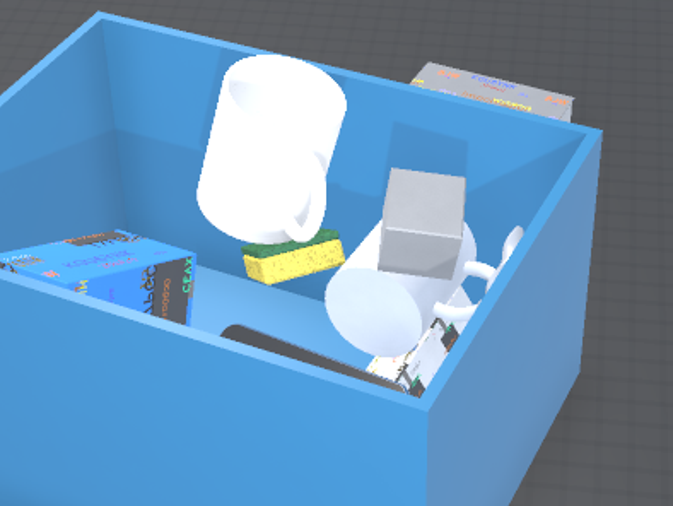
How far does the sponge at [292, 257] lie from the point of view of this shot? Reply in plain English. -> The camera sees the sponge at [292, 257] at a depth of 1.123 m.
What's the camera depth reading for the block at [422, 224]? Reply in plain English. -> The range from the camera to the block at [422, 224] is 1.056 m.
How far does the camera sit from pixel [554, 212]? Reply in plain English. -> The z-distance from the camera to pixel [554, 212] is 1.039 m.
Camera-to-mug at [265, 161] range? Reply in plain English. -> Seen from the camera, the mug at [265, 161] lies at a depth of 1.081 m.
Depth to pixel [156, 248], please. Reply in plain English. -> The scene depth at pixel [156, 248] is 1.172 m.
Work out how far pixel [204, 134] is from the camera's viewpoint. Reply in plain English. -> In this image, the depth of pixel [204, 134] is roughly 1.258 m.
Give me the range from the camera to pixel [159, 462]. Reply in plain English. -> The picture puts pixel [159, 462] at a depth of 1.028 m.
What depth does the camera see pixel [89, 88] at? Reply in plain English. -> Pixel [89, 88] is at a depth of 1.246 m.
